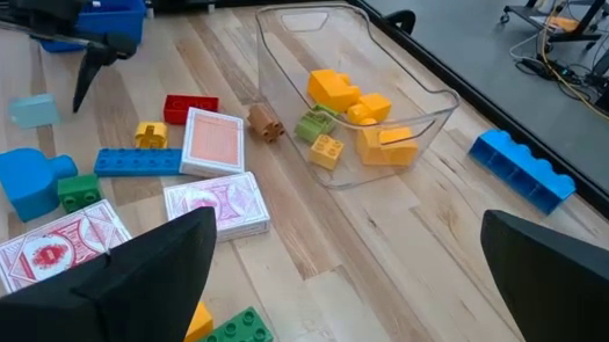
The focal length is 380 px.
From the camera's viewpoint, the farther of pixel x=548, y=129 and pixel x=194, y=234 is pixel x=548, y=129.
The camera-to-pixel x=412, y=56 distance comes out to 0.694 m.
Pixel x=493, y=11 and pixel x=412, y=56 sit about 3.415 m from each other.
